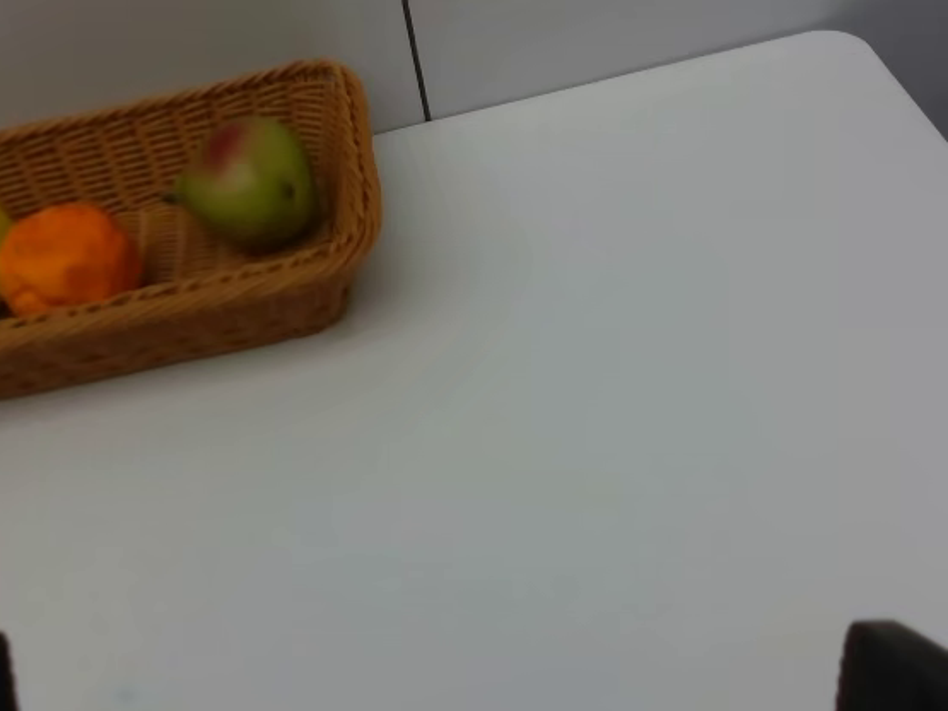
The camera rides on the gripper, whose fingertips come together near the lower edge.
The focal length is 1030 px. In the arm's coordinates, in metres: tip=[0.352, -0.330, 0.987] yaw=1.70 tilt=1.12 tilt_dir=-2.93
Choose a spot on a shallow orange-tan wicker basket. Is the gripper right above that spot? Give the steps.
Shallow orange-tan wicker basket: at (209, 299)
Where the gripper would land: below the image
Gap right in the image ≈ -0.131 m
Gap up in the image ≈ 0.312 m
Image right, in the arm's axes = (cos(yaw), sin(yaw)) = (cos(1.70), sin(1.70)) = (-0.129, 0.992)
Image up, in the arm's axes = (-sin(yaw), cos(yaw)) = (-0.992, -0.129)
Move = gap right × image right + gap up × image up = -0.131 × (-0.129, 0.992) + 0.312 × (-0.992, -0.129) = (-0.293, -0.170) m
Goal = tip + move = (0.352, -0.330) + (-0.293, -0.170) = (0.059, -0.500) m
Distance to move = √((-0.293)² + (-0.170)²) = 0.339 m
Lined up (within 0.02 m)? 0.339 ≥ 0.02, so no
